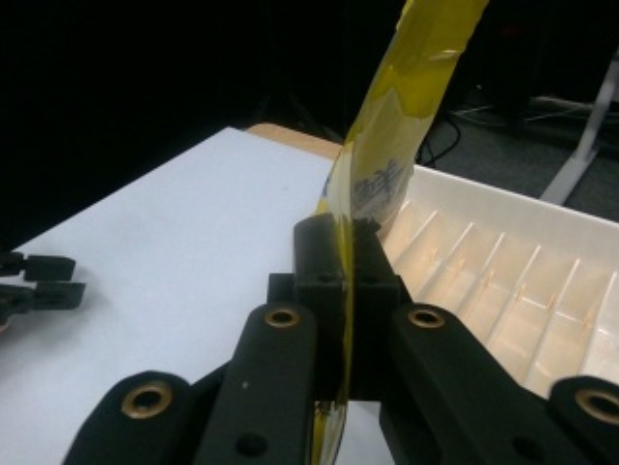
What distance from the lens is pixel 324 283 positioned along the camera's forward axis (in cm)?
7.9

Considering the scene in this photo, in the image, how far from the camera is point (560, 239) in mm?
309

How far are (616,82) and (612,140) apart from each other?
36.3 centimetres

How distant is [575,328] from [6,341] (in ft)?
1.52

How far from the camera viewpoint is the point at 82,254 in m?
0.43

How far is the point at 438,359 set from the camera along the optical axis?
6.3cm

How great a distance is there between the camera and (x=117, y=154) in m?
1.10

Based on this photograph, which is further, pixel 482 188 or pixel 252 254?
pixel 252 254

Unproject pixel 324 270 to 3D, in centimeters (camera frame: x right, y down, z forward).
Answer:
(0.3, 0.8, 8.5)

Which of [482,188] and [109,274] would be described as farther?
[109,274]

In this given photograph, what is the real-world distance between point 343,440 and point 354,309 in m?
0.23

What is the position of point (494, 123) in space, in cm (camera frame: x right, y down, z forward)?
(86.0, -51.1, 200.3)

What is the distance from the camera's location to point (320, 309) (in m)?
0.08

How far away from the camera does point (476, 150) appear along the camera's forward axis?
182.5cm

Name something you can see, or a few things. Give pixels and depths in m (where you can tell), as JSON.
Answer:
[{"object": "yellow pouch", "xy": [385, 136]}, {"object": "tray", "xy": [575, 291], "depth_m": 0.317}]

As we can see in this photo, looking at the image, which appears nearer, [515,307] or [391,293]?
[391,293]

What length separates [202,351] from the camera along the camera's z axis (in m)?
0.34

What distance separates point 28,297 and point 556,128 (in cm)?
212.6
